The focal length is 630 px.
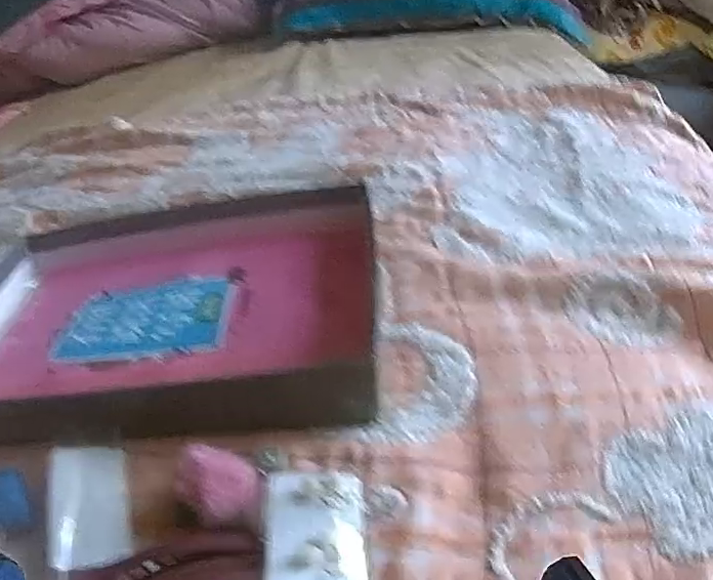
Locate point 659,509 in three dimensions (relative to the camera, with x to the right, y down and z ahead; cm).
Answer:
(14.1, 9.4, 25.1)

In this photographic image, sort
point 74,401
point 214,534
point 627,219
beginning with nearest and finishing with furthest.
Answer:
point 214,534
point 74,401
point 627,219

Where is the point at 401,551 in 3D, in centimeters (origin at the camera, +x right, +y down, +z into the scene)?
(2.0, 10.9, 24.8)

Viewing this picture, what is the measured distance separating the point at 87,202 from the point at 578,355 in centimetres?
51.5

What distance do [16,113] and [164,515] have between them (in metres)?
1.247

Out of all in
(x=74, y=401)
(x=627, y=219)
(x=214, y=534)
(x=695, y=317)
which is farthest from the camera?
(x=627, y=219)

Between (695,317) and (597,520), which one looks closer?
(597,520)

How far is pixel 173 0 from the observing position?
1.295 metres

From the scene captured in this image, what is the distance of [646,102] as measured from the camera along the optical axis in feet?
2.297

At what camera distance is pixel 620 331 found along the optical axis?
0.355 m

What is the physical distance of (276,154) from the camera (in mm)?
672

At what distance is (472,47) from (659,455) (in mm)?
930

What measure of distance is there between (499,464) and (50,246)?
414 millimetres

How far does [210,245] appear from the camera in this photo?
0.495 meters

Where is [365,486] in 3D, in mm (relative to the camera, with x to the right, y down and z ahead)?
(5, 88, 276)

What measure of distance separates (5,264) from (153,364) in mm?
202

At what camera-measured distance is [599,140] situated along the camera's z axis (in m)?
0.621

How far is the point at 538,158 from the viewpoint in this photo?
1.949 ft

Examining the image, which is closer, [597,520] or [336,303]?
[597,520]

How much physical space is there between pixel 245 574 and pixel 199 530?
0.126ft

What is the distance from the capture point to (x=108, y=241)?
19.60 inches

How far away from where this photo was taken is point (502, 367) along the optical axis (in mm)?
333

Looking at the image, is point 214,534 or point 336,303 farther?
point 336,303
